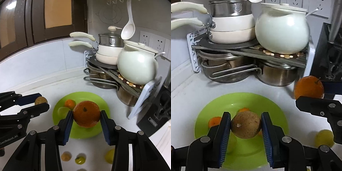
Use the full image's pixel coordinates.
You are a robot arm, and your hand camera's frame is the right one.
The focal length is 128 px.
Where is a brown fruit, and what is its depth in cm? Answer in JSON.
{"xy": [246, 124], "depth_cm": 10.7}
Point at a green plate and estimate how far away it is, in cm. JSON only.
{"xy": [268, 105], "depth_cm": 33.7}
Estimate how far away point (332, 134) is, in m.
0.216
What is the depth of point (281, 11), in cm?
25.0
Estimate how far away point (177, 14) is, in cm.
34.9
